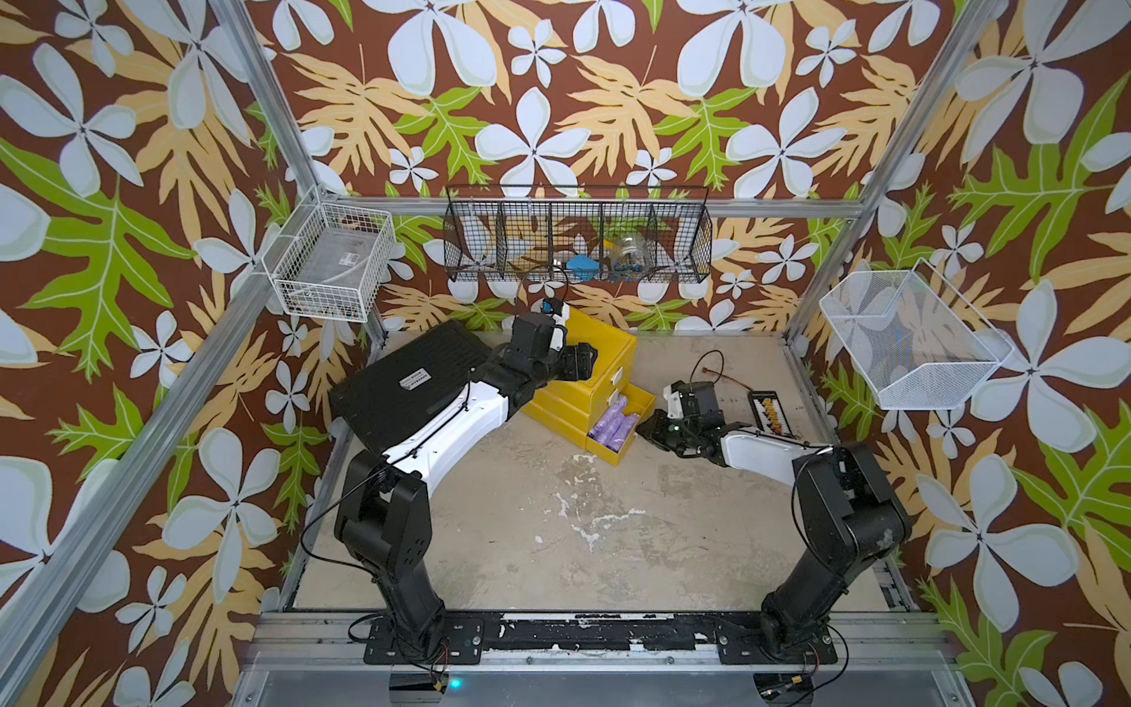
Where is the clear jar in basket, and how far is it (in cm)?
(631, 257), 99.7 cm
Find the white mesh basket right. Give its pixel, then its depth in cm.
(919, 344), 81.9 cm
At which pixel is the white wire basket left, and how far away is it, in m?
(329, 261), 0.871 m
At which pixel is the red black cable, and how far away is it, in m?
(705, 370), 1.149 m
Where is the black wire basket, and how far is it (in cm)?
(552, 233), 99.1 cm
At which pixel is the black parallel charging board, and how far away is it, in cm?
(773, 419), 103.9 cm
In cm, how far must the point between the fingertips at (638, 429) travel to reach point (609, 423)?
6.5
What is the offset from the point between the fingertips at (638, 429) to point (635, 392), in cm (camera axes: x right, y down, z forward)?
0.5, -8.1, 6.0
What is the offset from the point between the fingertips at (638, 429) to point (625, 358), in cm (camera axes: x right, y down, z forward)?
-4.2, -15.7, -8.7
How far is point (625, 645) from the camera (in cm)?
75.8
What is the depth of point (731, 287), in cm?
115.3
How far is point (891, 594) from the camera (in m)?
0.827
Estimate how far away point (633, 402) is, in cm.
103.4
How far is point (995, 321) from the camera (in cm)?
67.2
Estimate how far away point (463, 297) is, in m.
1.176
